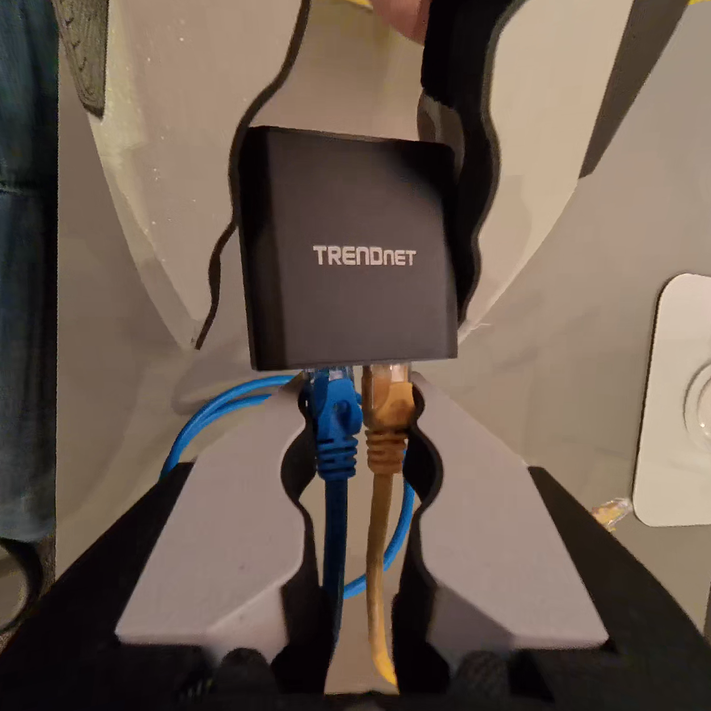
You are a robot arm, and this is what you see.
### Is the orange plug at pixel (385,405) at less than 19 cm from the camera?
Yes.

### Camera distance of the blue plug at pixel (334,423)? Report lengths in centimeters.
That's 11 cm.

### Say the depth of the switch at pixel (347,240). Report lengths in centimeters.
Close to 11 cm.

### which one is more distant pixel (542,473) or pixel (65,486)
Farther: pixel (65,486)

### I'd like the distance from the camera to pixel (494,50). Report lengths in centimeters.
Somewhere near 9 cm.

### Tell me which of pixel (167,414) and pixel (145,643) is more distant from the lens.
Probably pixel (167,414).

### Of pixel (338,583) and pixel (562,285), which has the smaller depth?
Pixel (338,583), I think.

